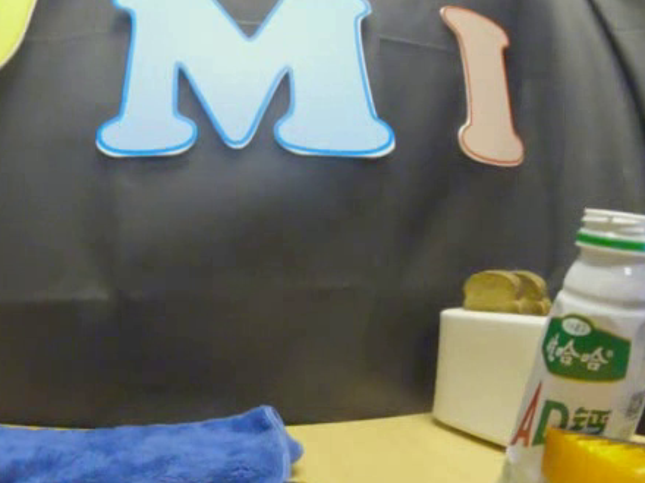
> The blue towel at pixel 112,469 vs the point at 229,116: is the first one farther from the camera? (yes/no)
no
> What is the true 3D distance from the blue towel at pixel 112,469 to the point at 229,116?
484 millimetres
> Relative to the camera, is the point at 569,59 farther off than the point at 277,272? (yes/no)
yes
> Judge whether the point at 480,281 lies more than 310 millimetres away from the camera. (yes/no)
yes
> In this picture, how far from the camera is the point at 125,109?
534 millimetres
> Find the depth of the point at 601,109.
733 millimetres
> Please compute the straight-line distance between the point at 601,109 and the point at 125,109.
815 millimetres
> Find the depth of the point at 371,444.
501 millimetres
